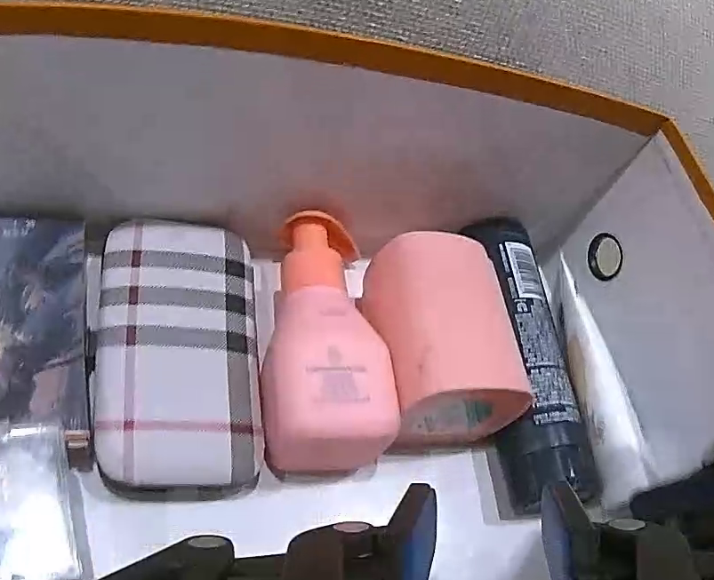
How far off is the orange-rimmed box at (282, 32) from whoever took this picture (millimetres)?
Estimated at 183 millimetres.
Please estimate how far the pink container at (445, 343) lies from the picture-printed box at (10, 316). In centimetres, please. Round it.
It's about 15 centimetres.
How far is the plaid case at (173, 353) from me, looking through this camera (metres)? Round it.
It's about 0.22 metres away.
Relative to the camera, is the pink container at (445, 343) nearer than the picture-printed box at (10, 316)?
No
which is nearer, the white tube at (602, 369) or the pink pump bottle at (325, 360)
The pink pump bottle is nearer.
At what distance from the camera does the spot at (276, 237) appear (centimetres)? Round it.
27 centimetres, roughly.
